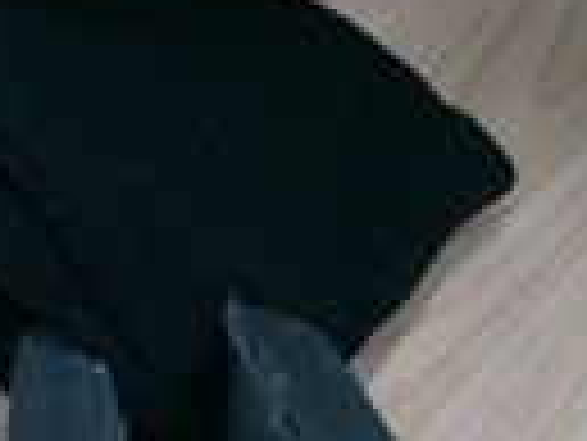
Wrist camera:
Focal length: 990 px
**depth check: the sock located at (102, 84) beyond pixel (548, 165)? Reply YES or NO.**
NO.

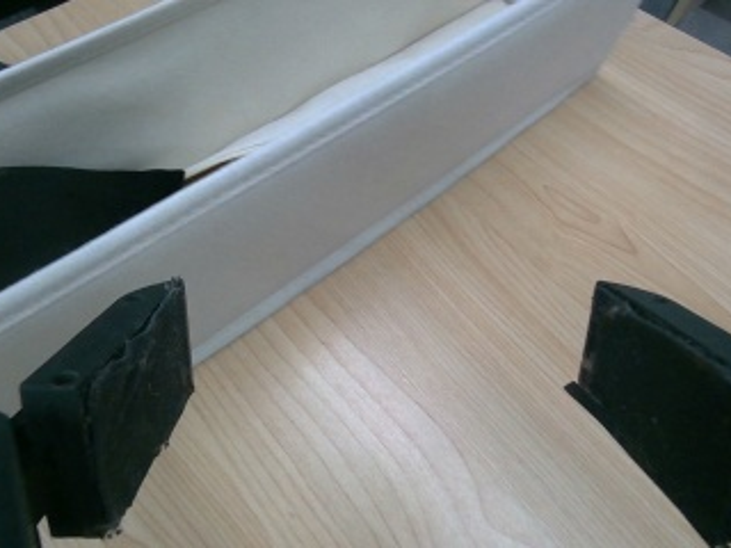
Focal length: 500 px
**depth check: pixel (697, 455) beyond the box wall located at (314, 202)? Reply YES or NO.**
NO.

